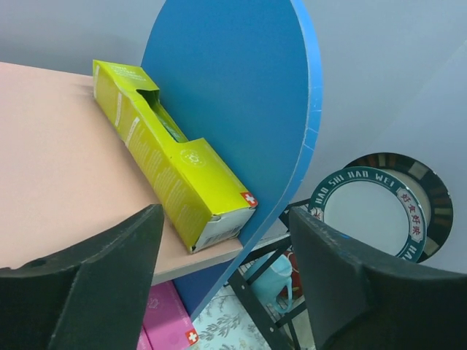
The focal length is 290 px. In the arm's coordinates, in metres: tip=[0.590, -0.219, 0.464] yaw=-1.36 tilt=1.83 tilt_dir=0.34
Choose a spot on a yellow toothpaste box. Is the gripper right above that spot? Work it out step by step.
Yellow toothpaste box: pixel (206, 202)
Going straight down, the gripper lands at: (223, 214)
Offset right in the picture ≈ -0.011 m
Offset up in the picture ≈ 0.000 m
Picture right, in the arm's axes = (cos(yaw), sin(yaw)) = (cos(-1.36), sin(-1.36)) = (0.209, -0.978)
Picture up, in the arm's axes = (-sin(yaw), cos(yaw)) = (0.978, 0.209)
Move = offset right * picture right + offset up * picture up = -0.011 * (0.209, -0.978) + 0.000 * (0.978, 0.209) = (-0.002, 0.011) m
Goal = tip + move = (0.590, -0.219) + (-0.002, 0.011) = (0.588, -0.208) m
Length of the move = sqrt((-0.002)^2 + 0.011^2) = 0.011 m
Lined up (within 0.02 m)? 0.011 < 0.02, so yes
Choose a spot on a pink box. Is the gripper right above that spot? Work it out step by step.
Pink box: pixel (168, 324)
Going straight down, the gripper lands at: (223, 214)
Offset right in the picture ≈ 0.010 m (measured in the arm's xy plane; from this camera angle, the point appears left of the landing spot)
Offset up in the picture ≈ 0.007 m (measured in the arm's xy plane; from this camera angle, the point appears below the landing spot)
Picture right, in the arm's axes = (cos(yaw), sin(yaw)) = (cos(-1.36), sin(-1.36)) = (0.209, -0.978)
Picture up, in the arm's axes = (-sin(yaw), cos(yaw)) = (0.978, 0.209)
Move = offset right * picture right + offset up * picture up = 0.010 * (0.209, -0.978) + 0.007 * (0.978, 0.209) = (0.009, -0.008) m
Goal = tip + move = (0.590, -0.219) + (0.009, -0.008) = (0.599, -0.227) m
Length of the move = sqrt(0.009^2 + (-0.008)^2) = 0.012 m
Lined up (within 0.02 m)? 0.012 < 0.02, so yes
